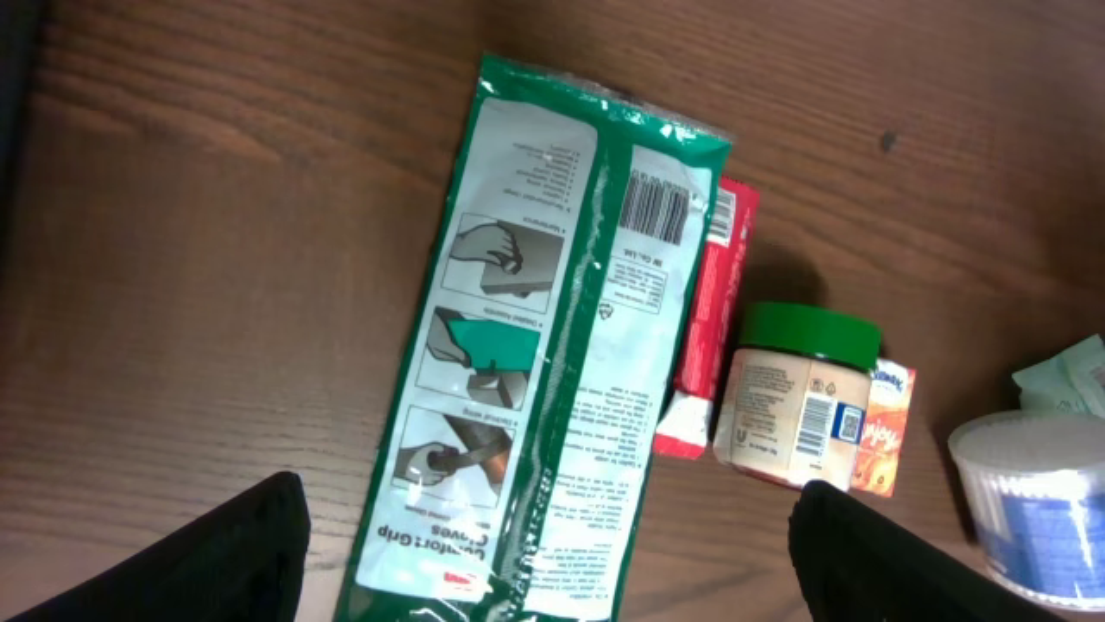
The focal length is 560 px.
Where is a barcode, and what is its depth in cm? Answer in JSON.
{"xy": [658, 199], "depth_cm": 29.0}
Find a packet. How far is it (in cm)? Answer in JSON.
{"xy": [492, 541], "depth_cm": 26.4}
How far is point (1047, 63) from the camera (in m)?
0.381
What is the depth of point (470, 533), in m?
0.262
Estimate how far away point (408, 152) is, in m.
0.275
